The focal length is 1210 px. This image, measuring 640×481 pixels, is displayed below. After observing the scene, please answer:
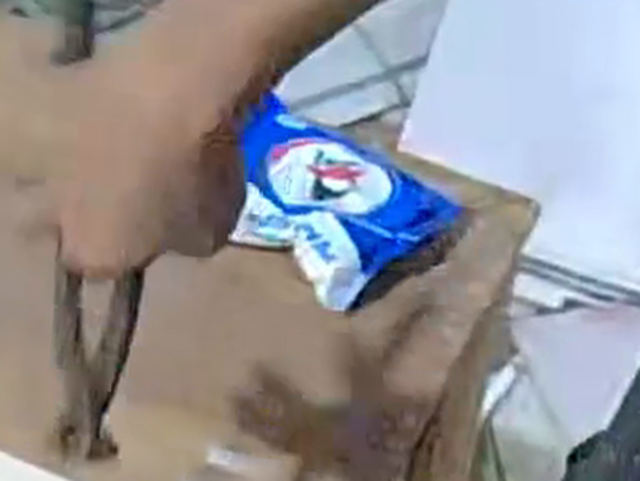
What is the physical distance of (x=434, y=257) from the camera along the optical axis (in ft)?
2.63

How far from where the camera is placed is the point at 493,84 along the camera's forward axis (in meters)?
1.93

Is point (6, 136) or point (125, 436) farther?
point (6, 136)

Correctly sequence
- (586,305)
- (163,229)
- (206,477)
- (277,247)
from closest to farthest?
1. (163,229)
2. (206,477)
3. (277,247)
4. (586,305)

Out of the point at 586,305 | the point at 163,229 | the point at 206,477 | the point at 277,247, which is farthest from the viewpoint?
the point at 586,305

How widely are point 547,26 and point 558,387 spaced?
1.750ft

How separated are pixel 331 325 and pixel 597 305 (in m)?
1.24

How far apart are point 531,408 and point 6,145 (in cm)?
112.6

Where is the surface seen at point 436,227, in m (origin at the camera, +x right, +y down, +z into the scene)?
(0.076, -0.009, 0.812)

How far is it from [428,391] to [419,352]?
0.095 ft

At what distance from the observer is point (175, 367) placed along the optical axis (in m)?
0.71

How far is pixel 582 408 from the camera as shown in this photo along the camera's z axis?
69.63 inches

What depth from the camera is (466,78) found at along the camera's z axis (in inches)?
75.95

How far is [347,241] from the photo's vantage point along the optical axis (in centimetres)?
78.3

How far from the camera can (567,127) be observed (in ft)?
6.43

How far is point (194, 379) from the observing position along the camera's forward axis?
2.323ft

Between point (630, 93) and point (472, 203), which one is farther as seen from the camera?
point (630, 93)

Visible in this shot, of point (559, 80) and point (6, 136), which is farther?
point (559, 80)

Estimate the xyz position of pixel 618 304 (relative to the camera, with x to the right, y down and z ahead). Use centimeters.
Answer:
(44.7, 9.3, 191.7)

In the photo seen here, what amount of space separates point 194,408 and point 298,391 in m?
0.06

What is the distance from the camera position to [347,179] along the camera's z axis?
0.83m

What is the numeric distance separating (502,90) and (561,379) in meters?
0.45

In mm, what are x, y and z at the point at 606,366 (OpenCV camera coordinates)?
(404, 176, 1815)
